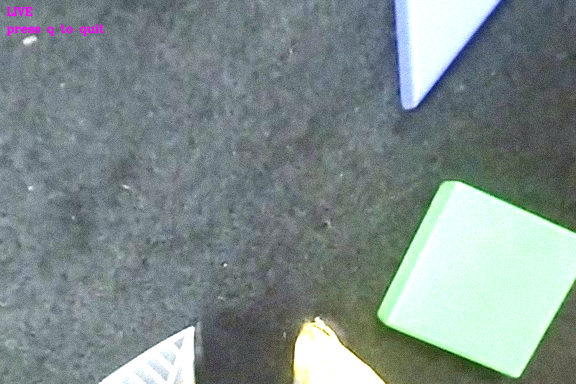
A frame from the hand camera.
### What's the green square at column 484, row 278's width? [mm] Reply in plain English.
The width across the green square at column 484, row 278 works out to 39 mm.

